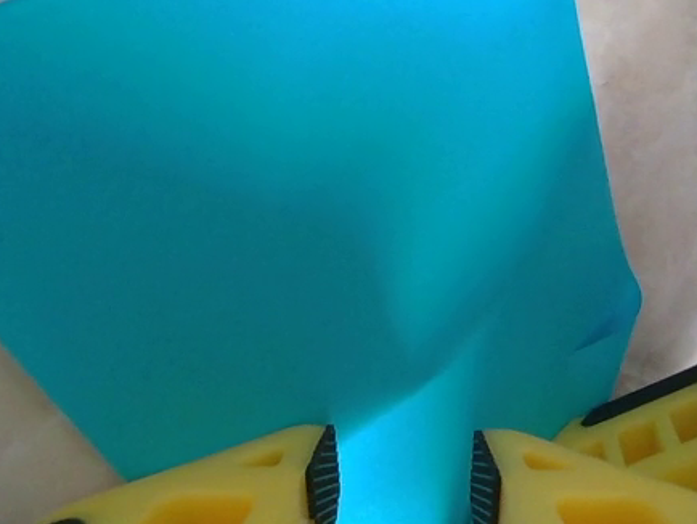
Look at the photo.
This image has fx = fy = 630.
Is pixel (386, 167) farther from the camera than pixel (57, 65)? Reply YES or NO.
YES

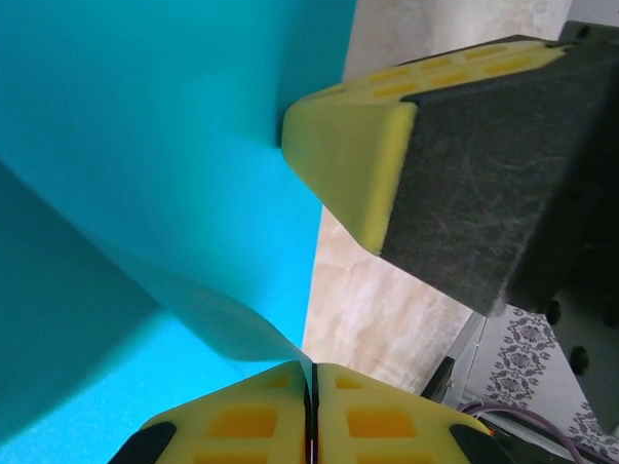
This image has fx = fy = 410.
Is pixel (381, 298) farther from the camera than pixel (379, 178)? Reply YES or NO.
YES

